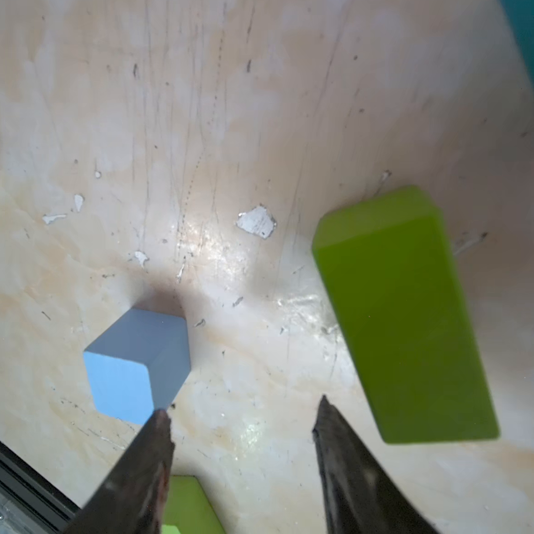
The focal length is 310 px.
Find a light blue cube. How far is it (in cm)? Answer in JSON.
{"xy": [136, 359], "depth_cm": 11.4}
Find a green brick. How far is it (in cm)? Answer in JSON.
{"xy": [437, 378], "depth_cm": 8.0}
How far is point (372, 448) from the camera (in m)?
0.130
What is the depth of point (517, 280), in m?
0.092
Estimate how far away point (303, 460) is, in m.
0.144
